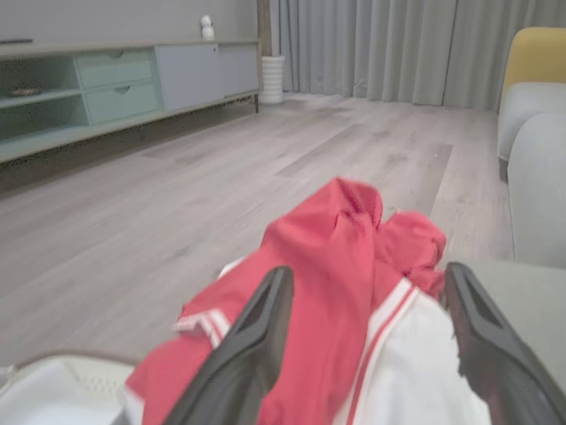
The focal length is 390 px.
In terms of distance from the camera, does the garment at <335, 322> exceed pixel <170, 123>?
No
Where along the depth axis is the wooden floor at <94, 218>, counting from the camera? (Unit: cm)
149.3 cm
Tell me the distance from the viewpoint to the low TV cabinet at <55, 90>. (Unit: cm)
188.7 cm
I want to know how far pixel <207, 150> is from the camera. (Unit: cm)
222.4 cm
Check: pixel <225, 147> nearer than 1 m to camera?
No
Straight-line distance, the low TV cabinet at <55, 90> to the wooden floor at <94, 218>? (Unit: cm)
73.3 cm
